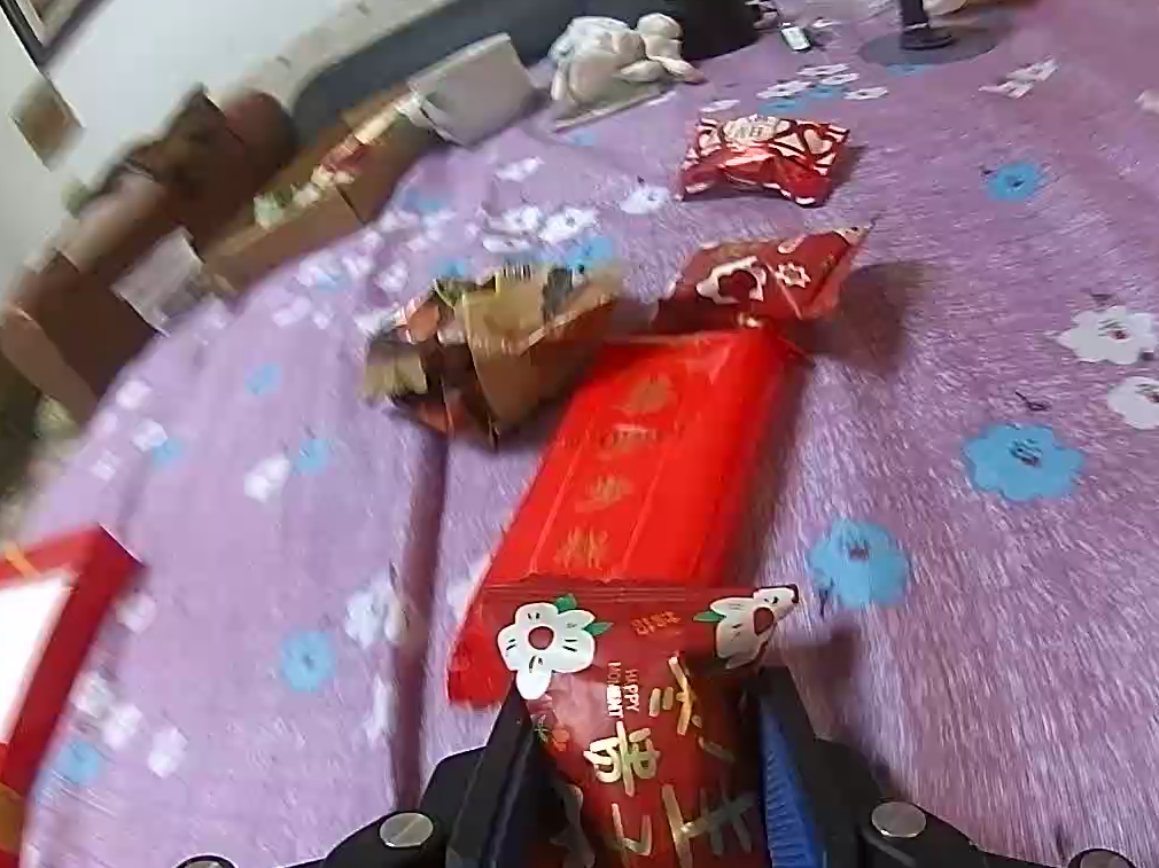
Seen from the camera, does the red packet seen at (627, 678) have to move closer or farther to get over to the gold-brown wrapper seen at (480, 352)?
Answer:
farther
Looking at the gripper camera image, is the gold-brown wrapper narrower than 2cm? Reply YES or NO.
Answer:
NO
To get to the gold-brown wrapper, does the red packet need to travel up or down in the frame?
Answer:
up
